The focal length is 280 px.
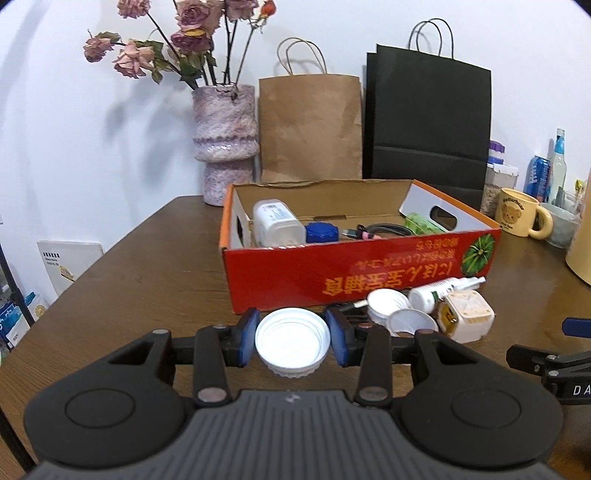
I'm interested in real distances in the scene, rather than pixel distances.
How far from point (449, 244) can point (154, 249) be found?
1.284ft

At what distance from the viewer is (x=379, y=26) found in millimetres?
440

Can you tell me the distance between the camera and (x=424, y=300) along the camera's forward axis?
0.765 ft

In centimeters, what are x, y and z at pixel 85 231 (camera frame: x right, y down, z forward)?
(-69.4, -5.1, 72.6)

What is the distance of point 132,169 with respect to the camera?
629 mm

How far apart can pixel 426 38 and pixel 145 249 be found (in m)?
0.71

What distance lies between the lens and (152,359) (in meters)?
0.07

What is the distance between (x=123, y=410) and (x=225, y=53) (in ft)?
2.15

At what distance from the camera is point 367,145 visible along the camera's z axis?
1.666 ft

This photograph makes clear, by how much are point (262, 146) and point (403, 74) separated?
0.32 m

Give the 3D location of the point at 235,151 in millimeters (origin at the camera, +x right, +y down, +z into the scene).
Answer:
(-108, -175, 481)

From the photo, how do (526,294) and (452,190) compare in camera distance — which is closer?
(526,294)

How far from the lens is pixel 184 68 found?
41.2 cm

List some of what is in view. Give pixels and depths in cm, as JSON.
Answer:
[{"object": "brown paper bag", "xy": [310, 126], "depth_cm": 50.2}, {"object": "black paper bag", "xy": [429, 122], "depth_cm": 43.5}, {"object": "white plastic lid", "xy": [293, 342], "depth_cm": 13.0}, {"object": "red cardboard box", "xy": [355, 279], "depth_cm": 25.7}, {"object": "white bottle", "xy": [275, 223], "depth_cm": 29.0}, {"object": "blue cap", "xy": [321, 233], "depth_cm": 37.8}]

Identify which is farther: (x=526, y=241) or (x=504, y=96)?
(x=504, y=96)

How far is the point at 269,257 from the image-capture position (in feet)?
0.75

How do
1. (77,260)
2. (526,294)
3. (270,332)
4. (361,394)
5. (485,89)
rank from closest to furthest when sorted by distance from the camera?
1. (361,394)
2. (270,332)
3. (526,294)
4. (485,89)
5. (77,260)

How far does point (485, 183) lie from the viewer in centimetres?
48.3
